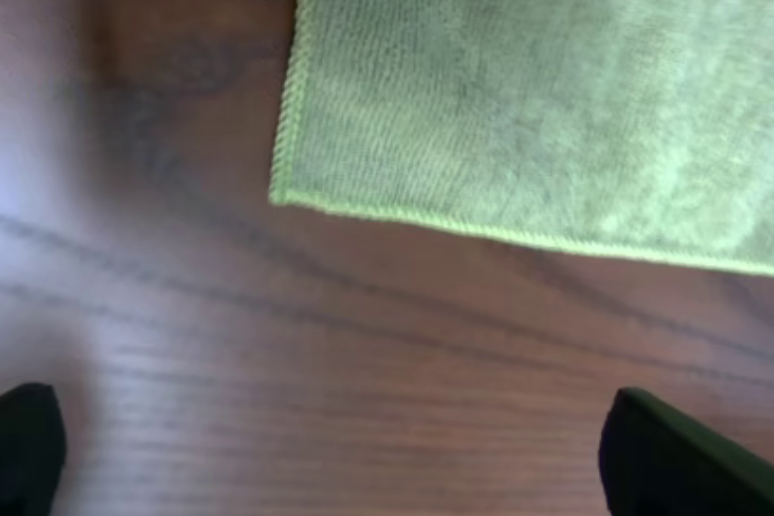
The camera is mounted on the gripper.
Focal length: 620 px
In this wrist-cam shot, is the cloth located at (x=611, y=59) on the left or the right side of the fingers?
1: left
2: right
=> 2
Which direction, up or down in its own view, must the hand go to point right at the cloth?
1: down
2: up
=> 2
